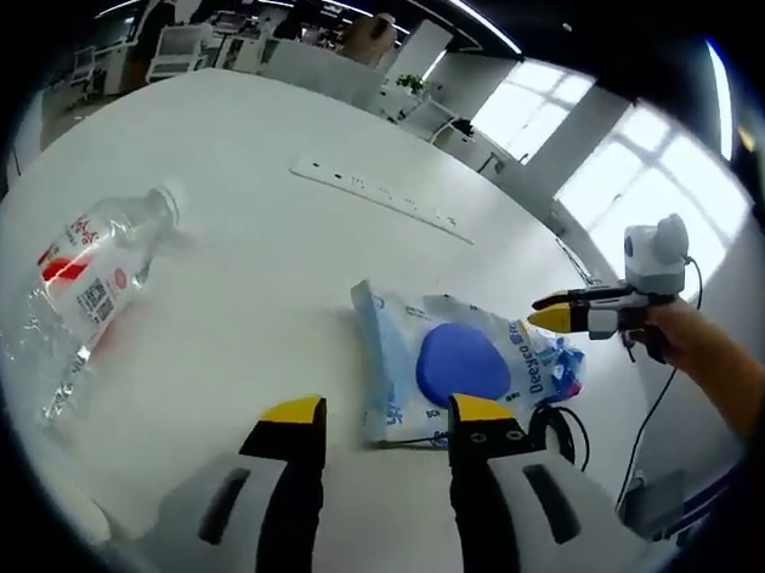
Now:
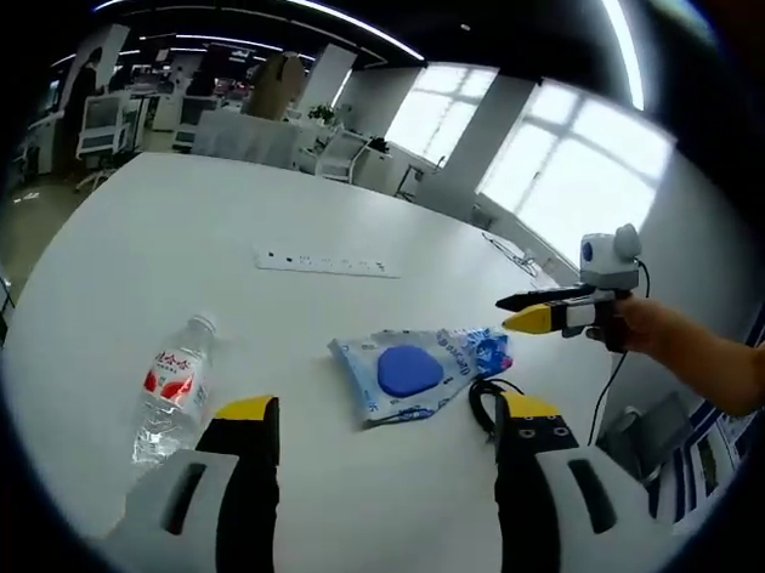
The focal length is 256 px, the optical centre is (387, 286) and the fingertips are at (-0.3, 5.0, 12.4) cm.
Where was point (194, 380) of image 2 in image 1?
[91, 265]
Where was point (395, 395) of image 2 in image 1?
[436, 401]
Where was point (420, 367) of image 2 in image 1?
[482, 366]
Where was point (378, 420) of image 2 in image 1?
[396, 442]
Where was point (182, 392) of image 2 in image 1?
[61, 277]
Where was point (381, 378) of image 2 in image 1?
[423, 368]
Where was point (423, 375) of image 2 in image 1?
[483, 380]
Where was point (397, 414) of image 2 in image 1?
[430, 437]
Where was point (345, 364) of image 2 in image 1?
[372, 329]
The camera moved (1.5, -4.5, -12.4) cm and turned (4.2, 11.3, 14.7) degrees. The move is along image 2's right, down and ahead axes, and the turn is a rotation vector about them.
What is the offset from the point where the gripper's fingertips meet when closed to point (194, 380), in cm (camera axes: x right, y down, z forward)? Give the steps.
Match in image 1: (91, 265)
Lens distortion: too large to triangulate
Depth by eye ≈ 14.9 cm
Right of the camera ≈ -15.4 cm
Down from the camera ≈ 7.5 cm
From the fingertips = (right, down, depth) - fingertips = (-15.4, 7.5, 14.9) - (-0.3, 5.0, 12.4) = (-15.1, 2.5, 2.5) cm
Between the fingers? no
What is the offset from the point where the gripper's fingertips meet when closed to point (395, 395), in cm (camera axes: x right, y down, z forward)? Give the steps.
Match in image 1: (436, 401)
Lens distortion: too large to triangulate
Depth by eye ≈ 28.9 cm
Right of the camera ≈ 0.9 cm
Down from the camera ≈ 13.2 cm
From the fingertips = (right, down, depth) - fingertips = (0.9, 13.2, 28.9) - (-0.3, 5.0, 12.4) = (1.2, 8.2, 16.5) cm
Between the fingers? no
